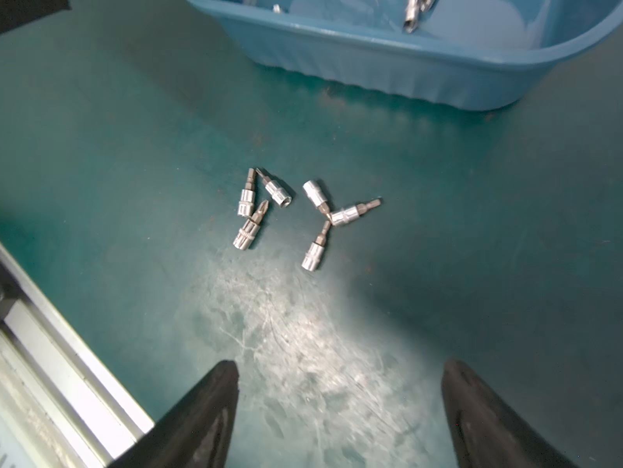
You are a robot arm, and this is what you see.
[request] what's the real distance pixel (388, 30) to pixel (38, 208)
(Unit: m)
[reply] Straight line: 0.335 m.
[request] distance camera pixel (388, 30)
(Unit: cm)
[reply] Roughly 19.3 cm.
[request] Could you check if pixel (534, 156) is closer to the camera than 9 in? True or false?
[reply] true
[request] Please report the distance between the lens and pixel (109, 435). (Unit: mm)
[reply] 213 mm.
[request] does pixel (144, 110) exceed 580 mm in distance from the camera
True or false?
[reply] false
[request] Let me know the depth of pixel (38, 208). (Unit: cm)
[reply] About 25.7 cm.
